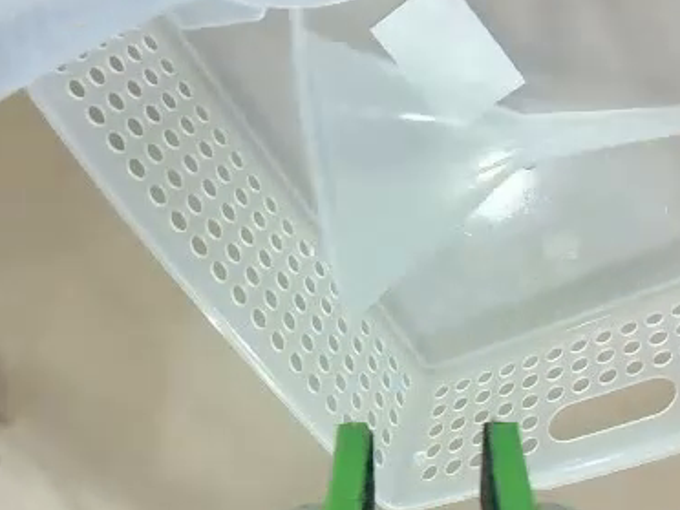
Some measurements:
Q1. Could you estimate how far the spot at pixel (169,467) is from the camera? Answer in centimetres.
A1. 43.8 centimetres

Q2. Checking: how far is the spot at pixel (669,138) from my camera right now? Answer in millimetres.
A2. 229 millimetres

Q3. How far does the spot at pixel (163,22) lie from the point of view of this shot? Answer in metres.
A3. 0.256 metres

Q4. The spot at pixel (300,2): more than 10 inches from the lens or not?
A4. No

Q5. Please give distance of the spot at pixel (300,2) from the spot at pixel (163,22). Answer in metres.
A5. 0.150 metres

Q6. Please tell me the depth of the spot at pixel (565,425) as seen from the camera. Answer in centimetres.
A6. 32.0 centimetres

